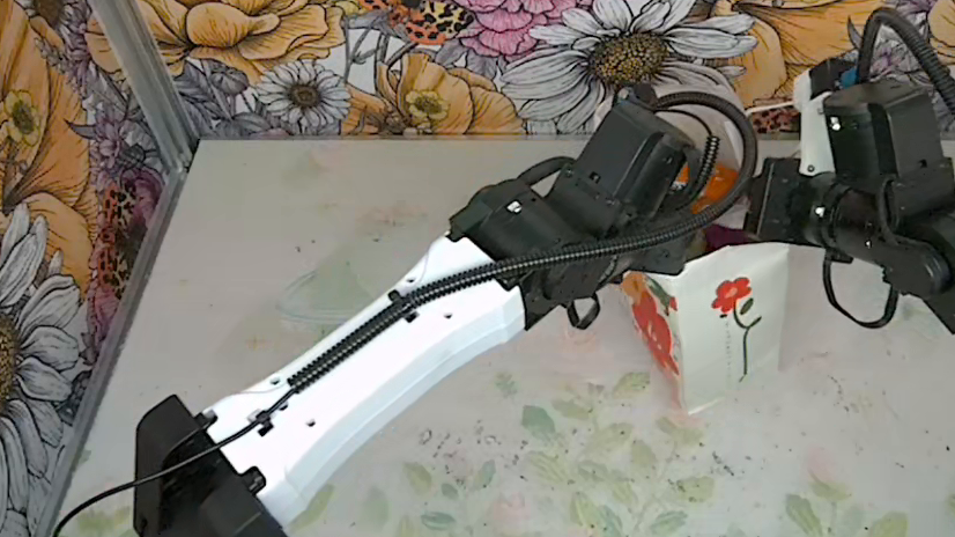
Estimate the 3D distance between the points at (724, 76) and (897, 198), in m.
0.663
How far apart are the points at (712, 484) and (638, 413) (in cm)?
10.9
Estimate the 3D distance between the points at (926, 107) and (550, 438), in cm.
55.3
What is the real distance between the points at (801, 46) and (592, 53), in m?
0.276
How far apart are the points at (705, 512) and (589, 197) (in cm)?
47.0
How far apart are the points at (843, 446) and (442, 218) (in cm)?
55.7
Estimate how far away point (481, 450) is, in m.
0.938
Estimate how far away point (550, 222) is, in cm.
53.3
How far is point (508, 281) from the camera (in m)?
0.507
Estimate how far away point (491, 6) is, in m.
1.095
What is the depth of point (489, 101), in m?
1.215
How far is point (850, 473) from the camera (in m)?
0.933
